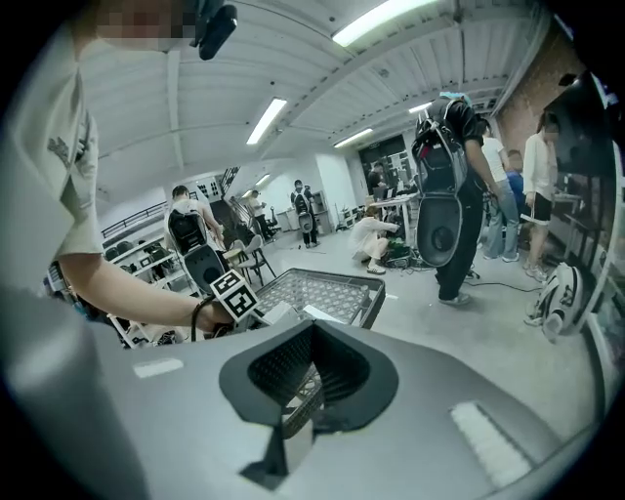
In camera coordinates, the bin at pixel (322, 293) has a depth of 0.64 metres.
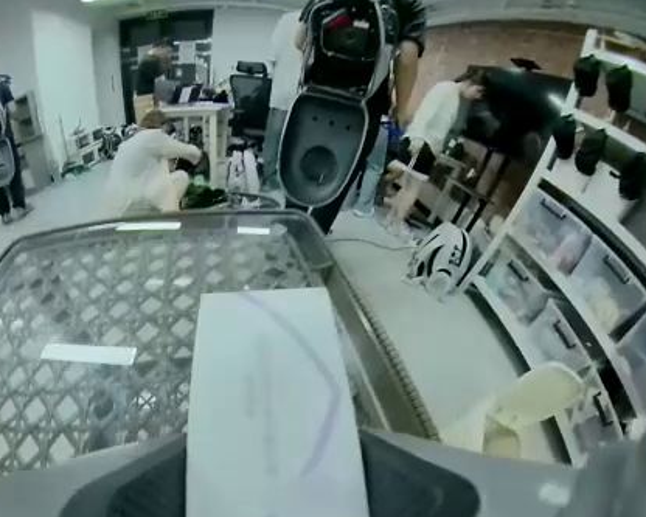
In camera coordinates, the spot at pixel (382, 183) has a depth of 2.77 metres.
